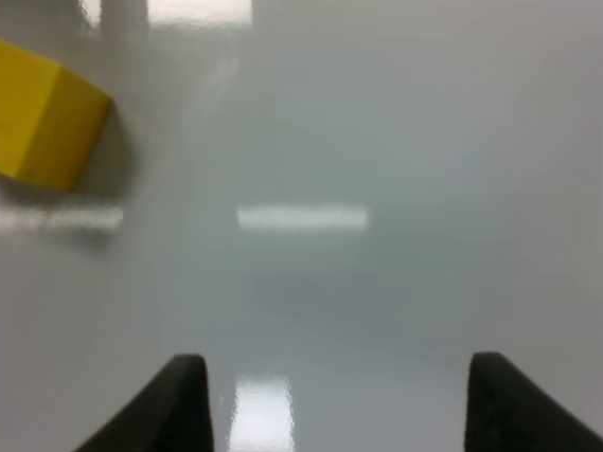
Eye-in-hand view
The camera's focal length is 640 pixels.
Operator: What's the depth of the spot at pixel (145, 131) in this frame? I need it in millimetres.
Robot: 251
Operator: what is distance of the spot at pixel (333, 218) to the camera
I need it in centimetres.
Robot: 25.8
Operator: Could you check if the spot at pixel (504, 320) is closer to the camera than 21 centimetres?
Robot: No
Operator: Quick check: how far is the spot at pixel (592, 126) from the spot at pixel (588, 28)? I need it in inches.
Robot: 1.6
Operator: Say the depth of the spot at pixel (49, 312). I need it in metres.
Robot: 0.248
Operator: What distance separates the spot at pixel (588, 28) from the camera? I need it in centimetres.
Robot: 26.3
